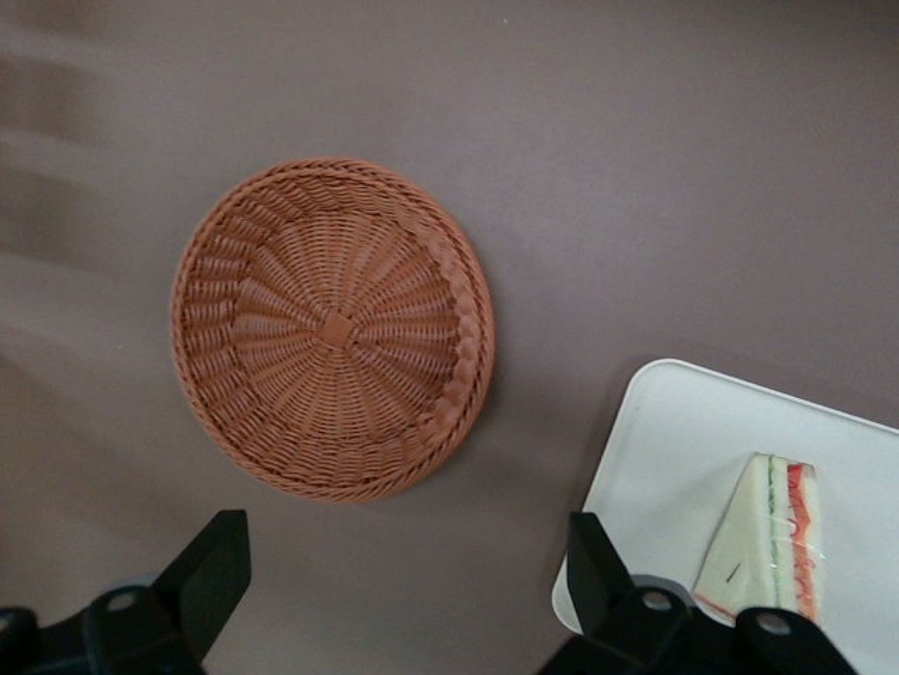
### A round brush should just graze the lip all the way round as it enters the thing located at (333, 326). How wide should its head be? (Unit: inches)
10.8

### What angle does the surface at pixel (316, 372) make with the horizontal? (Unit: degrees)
1

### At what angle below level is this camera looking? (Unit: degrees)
78

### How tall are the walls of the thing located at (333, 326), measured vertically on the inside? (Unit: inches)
1.8

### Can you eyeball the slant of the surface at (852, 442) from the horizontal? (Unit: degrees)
0

